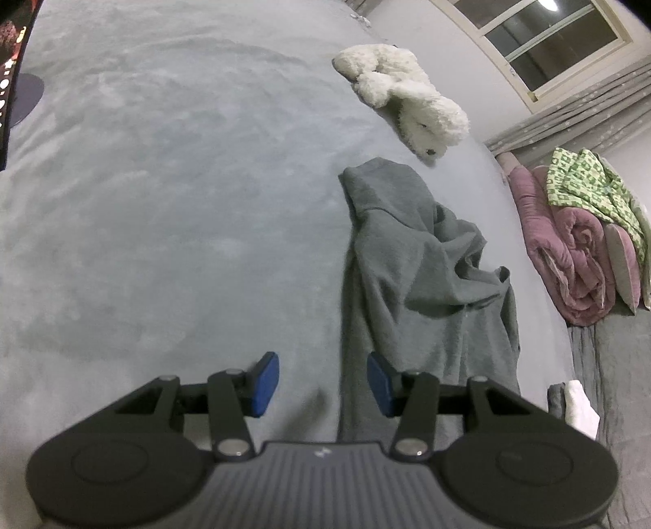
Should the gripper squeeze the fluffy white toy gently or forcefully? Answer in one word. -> Gently
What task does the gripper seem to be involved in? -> It seems to be handling or tidying a grey cloth item lying on a bed.
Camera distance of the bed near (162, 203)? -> 0.164 m
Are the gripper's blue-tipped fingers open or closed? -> The fingers are open, with a gap between them.
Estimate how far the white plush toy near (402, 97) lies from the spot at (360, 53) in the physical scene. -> 0.131 m
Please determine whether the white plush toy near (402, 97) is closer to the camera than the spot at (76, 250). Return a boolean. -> false
